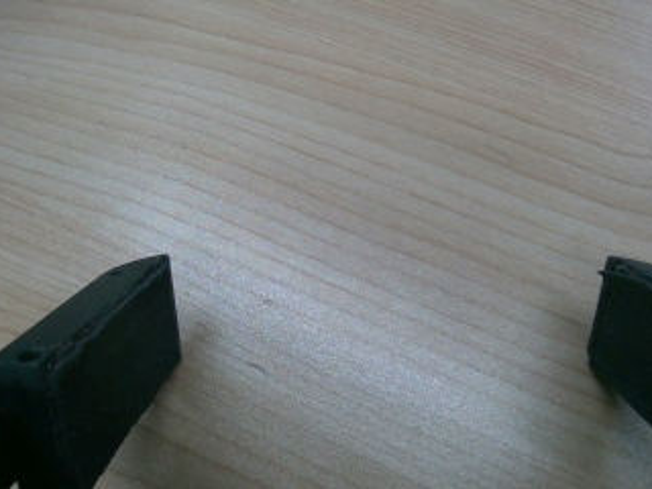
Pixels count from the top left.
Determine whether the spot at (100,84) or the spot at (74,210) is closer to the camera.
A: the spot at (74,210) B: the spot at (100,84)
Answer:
A: the spot at (74,210)
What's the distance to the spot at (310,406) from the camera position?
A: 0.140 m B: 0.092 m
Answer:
B: 0.092 m
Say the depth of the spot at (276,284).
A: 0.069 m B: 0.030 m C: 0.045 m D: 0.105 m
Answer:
D: 0.105 m
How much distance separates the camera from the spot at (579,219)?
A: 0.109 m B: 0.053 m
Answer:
A: 0.109 m
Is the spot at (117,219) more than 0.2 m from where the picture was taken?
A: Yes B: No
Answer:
B: No
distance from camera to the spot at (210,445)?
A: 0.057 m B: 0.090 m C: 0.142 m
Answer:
B: 0.090 m
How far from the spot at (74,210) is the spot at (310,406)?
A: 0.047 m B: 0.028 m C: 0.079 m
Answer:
C: 0.079 m
